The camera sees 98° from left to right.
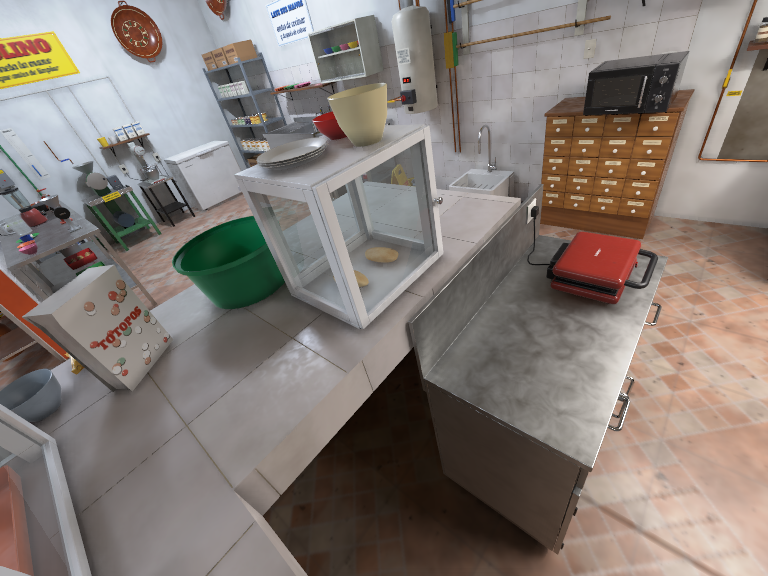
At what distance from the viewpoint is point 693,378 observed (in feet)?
5.640

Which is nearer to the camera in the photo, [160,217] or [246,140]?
[160,217]

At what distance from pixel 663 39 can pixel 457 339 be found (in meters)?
2.719

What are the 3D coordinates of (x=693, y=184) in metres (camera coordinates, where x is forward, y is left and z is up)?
(2.615, -2.432, 0.813)

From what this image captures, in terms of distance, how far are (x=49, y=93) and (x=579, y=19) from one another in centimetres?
603.3

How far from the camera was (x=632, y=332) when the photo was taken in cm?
109.2

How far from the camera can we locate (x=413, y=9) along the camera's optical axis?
9.599ft

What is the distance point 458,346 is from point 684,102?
7.790 feet

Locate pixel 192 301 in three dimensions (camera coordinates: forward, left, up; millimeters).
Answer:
(1263, 727, -51)

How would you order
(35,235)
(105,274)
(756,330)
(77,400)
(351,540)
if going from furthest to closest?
(35,235), (756,330), (351,540), (77,400), (105,274)

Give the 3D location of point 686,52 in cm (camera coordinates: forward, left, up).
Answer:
(203.7, -185.2, 144.2)

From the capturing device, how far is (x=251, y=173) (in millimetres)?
874

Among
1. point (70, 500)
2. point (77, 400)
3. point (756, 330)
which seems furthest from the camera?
point (756, 330)

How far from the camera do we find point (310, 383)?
2.740 ft

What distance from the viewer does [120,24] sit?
179.54 inches

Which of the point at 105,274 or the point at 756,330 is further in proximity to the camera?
the point at 756,330

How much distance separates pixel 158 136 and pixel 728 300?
6946 millimetres

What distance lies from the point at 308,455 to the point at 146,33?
21.477ft

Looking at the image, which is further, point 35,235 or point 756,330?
point 35,235

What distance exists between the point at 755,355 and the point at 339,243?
2318 millimetres

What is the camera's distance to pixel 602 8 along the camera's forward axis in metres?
2.379

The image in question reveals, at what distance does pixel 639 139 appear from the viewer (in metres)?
2.308

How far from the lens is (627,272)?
115.6 centimetres
